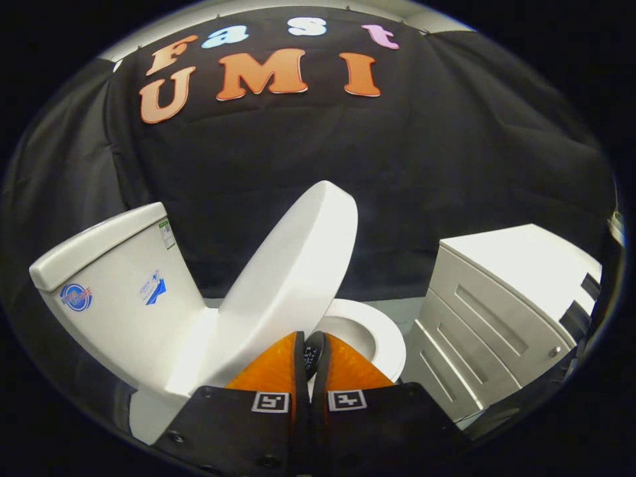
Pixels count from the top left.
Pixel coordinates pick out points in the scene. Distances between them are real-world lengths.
[request] What's the length of the vector from the spot at (410, 236) to the spot at (196, 197)?
[reply] 127 cm.
[request] What's the camera depth reading for the spot at (431, 119)?
[reply] 88 cm.
[request] does the spot at (410, 236) sit closer to the lens than the spot at (196, 197) does
Yes or no?
[reply] No.
[request] Is the separation between the spot at (336, 149) and the camera under 240 cm? Yes or no?
[reply] Yes.
[request] Which of the spot at (472, 302) and the spot at (386, 195) is at the front, depth-wise?
[reply] The spot at (472, 302).
[request] 20 cm: is the spot at (128, 252) farther than that from the camera? Yes or no?
[reply] Yes.
